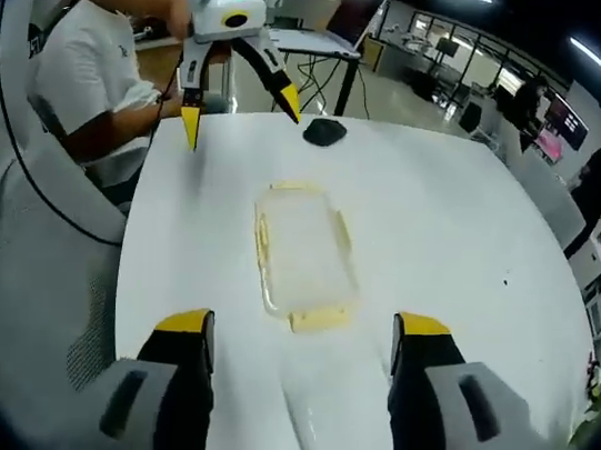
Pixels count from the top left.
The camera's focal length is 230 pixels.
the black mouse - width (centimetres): 7.5
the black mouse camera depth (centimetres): 44.5
